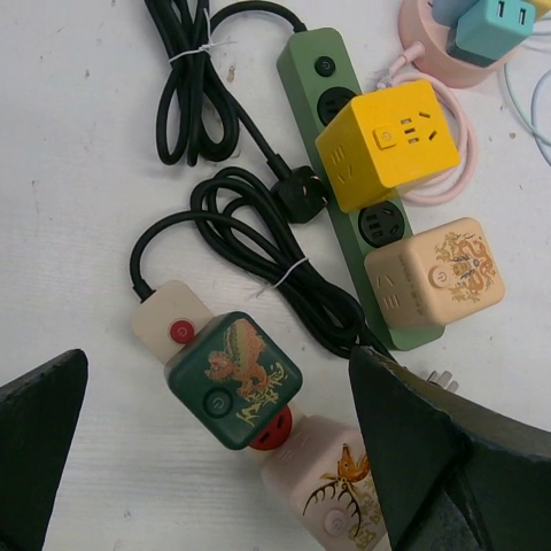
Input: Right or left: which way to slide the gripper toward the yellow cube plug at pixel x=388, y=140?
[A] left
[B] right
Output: [B] right
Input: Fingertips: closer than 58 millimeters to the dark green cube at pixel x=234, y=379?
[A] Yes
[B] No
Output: [B] No
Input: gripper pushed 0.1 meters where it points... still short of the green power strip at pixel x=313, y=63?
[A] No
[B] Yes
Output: [B] Yes
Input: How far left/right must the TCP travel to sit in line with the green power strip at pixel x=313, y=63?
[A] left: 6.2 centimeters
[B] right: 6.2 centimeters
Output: [B] right: 6.2 centimeters
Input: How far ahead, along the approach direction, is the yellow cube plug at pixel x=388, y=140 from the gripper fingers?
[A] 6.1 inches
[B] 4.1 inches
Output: [A] 6.1 inches
